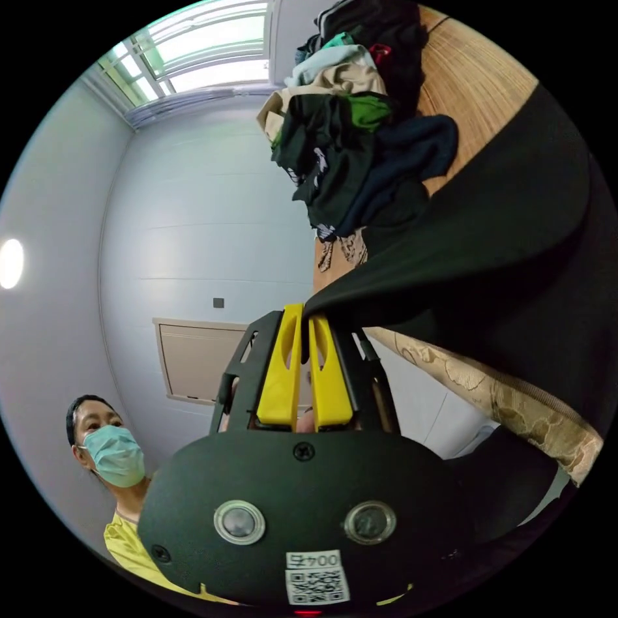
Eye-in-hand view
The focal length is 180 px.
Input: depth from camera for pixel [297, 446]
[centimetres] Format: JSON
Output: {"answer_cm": 4.5}
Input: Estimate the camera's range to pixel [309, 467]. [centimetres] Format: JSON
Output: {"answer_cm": 4.0}
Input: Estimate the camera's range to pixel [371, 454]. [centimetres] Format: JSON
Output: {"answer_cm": 4.2}
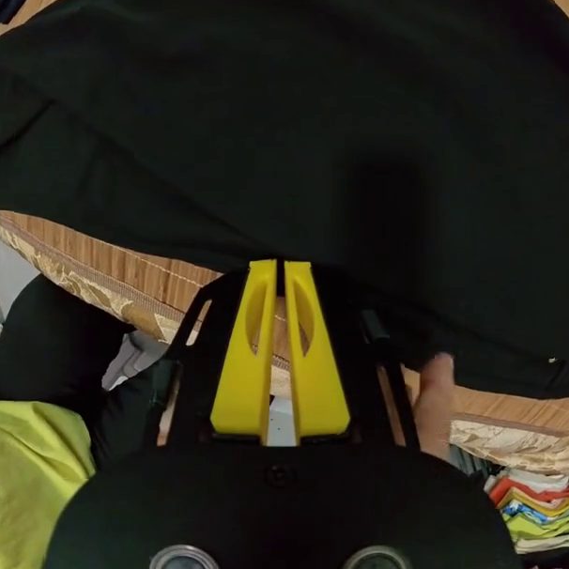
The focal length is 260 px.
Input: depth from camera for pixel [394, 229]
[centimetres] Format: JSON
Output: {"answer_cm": 17.1}
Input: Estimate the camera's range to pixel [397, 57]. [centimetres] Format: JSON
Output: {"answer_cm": 12.6}
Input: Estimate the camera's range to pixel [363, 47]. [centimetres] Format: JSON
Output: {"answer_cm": 12.7}
